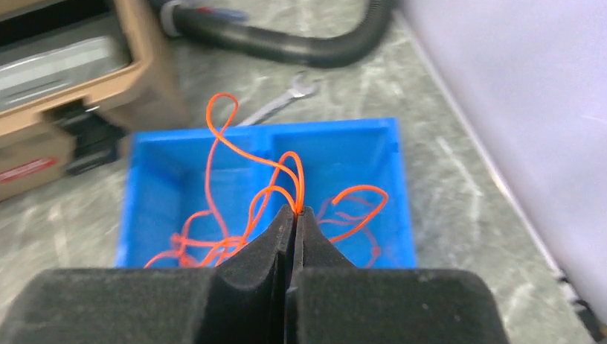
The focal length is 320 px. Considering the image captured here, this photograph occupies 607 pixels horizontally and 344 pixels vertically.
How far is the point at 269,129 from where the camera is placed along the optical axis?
365mm

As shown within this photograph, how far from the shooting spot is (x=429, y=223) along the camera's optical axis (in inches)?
17.00

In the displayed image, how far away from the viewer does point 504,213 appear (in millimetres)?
430

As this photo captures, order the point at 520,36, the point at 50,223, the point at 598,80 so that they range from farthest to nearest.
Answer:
the point at 50,223
the point at 520,36
the point at 598,80

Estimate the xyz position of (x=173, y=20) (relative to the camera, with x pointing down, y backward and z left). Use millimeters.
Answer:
(-242, -516, 207)

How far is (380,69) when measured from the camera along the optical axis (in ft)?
1.67

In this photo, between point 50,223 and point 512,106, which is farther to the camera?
point 50,223

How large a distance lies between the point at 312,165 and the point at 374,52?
21.9 centimetres

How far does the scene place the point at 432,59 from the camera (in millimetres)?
535

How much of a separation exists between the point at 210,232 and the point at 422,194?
0.30 m

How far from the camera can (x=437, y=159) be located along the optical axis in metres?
0.46

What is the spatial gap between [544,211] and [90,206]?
0.63 m

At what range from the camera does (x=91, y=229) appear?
46.0 centimetres

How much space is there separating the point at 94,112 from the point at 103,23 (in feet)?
0.66

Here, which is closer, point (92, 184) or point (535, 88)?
point (535, 88)

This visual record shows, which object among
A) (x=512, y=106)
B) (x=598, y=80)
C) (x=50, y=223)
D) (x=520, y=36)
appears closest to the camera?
(x=598, y=80)

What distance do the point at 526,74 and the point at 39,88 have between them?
574 mm

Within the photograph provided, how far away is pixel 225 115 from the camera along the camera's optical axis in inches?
19.72

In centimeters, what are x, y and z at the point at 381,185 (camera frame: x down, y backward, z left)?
(1.7, -41.9, -10.2)

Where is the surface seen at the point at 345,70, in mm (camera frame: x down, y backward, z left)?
(-162, -513, -67)

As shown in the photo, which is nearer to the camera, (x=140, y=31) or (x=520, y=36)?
(x=140, y=31)

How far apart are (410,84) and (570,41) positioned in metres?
0.21

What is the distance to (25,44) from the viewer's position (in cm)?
45.7
